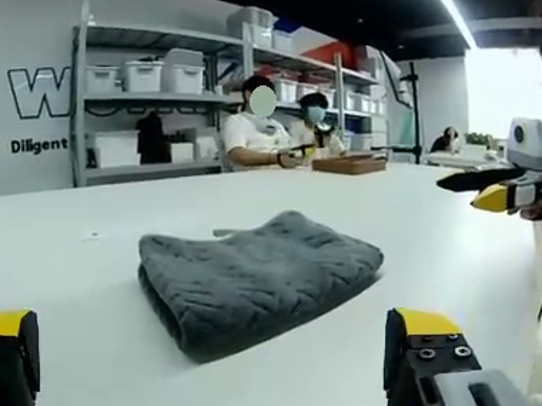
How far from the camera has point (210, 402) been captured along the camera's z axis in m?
0.164

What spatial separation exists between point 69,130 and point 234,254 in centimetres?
266.1

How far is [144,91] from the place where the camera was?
2.044 metres

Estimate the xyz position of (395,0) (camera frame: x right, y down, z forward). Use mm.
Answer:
(2027, -2854, 3465)

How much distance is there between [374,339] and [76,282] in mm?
321

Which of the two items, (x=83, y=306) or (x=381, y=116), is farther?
(x=381, y=116)

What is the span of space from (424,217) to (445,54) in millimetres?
6184

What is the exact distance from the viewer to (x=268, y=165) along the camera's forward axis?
1.660 metres

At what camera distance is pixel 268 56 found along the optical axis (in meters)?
3.121

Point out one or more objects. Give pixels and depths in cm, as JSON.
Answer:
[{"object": "white table", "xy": [33, 254], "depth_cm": 34.7}, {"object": "grey quilted towel", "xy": [260, 275], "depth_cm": 28.3}, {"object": "wooden tray", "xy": [350, 164], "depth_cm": 130.7}]

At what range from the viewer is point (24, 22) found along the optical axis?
1647mm

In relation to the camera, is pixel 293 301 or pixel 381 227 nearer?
pixel 293 301

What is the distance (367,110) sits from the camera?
14.795 feet

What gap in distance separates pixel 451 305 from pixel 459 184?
0.157m

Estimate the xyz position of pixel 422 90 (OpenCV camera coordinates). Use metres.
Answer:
(3.324, -2.235, 5.509)

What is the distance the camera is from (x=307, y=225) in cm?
41.3

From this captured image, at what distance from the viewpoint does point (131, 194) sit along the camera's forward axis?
83.8cm

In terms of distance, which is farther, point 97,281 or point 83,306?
point 97,281
